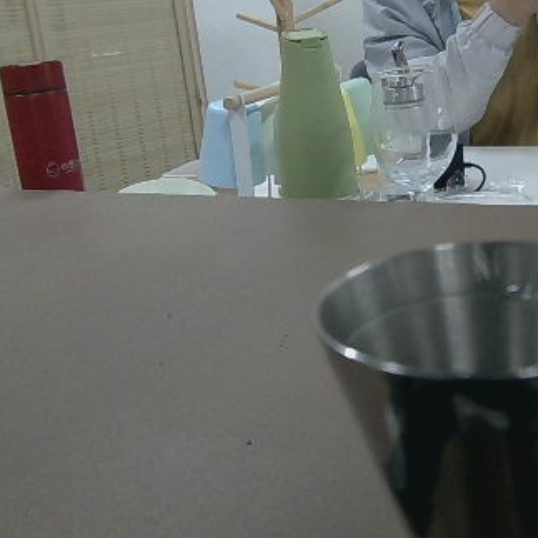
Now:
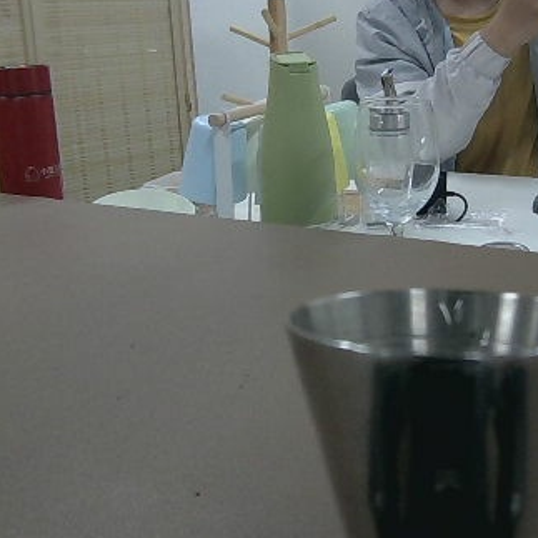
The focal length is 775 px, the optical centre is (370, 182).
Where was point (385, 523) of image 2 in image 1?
moved
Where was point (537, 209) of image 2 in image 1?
out of view
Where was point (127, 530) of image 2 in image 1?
[184, 480]
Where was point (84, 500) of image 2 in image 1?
[138, 456]
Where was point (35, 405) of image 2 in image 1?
[81, 375]
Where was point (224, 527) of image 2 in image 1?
[278, 471]
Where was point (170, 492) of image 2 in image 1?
[222, 443]
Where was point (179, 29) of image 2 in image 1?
[184, 24]
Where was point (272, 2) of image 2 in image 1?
out of view
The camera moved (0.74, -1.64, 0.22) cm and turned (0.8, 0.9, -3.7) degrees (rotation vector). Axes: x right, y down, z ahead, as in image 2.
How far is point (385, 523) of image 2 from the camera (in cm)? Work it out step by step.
In image 1: it moved, so can't triangulate
Estimated depth ~ 12.6 cm
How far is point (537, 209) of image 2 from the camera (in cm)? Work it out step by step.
In image 1: out of view, so can't triangulate
Estimated depth ~ 66.1 cm
